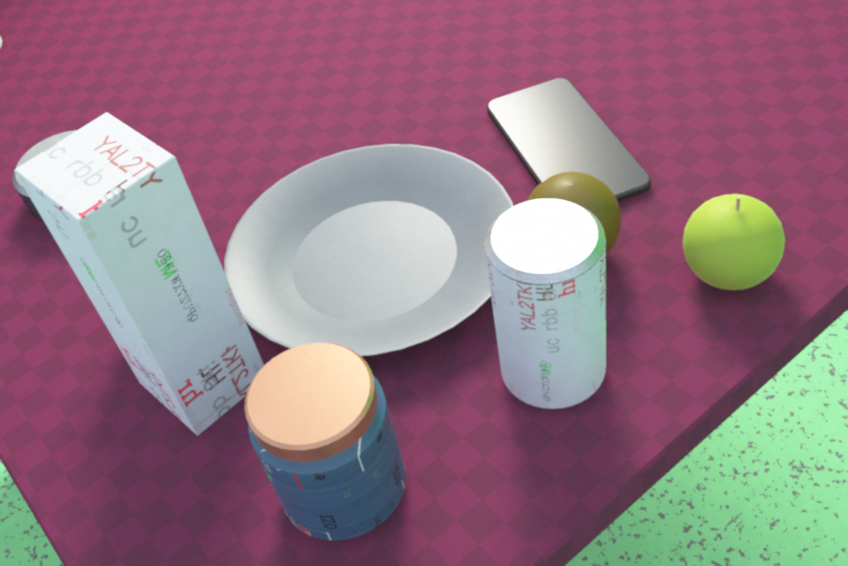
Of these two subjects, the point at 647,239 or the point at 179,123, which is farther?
the point at 179,123

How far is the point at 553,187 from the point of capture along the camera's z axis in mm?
631

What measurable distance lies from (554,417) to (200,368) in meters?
0.220

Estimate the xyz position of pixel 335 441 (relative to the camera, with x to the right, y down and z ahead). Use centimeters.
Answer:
(-4.5, 8.0, 48.2)

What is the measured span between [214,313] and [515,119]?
32.3 cm

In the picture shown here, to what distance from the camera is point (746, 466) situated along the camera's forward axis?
4.563ft

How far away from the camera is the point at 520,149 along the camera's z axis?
29.55 inches

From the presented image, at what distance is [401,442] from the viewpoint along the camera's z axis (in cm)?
58.9

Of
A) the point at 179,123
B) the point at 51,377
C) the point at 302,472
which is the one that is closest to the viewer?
the point at 302,472

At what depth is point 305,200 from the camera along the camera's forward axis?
738 millimetres

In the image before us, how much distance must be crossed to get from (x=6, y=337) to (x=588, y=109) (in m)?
0.482

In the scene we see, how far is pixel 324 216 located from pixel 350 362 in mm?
243

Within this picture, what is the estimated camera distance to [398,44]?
0.891 m

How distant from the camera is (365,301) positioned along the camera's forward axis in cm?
66.9

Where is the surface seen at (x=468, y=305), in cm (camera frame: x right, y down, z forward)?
(3.0, 1.5, 63.1)

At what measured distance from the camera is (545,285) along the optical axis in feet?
1.650

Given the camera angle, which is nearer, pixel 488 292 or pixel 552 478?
pixel 552 478
